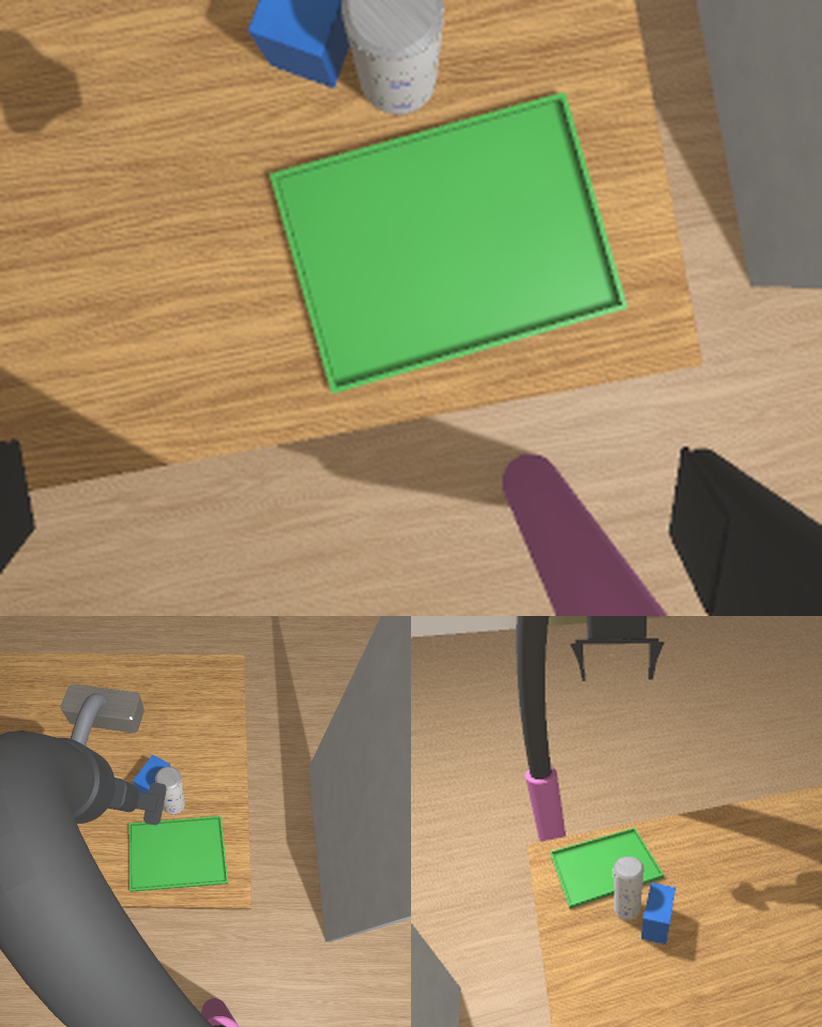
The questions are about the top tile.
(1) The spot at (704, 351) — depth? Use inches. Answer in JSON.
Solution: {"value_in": 44.7}
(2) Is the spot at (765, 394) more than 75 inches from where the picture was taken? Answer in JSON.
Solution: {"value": false}
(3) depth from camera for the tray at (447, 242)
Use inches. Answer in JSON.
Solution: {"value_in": 19.6}
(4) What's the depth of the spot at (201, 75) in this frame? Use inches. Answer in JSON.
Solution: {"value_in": 19.6}
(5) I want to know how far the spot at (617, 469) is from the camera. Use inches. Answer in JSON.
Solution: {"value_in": 45.0}
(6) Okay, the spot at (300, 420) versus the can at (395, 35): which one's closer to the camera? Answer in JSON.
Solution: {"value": "can at (395, 35)"}
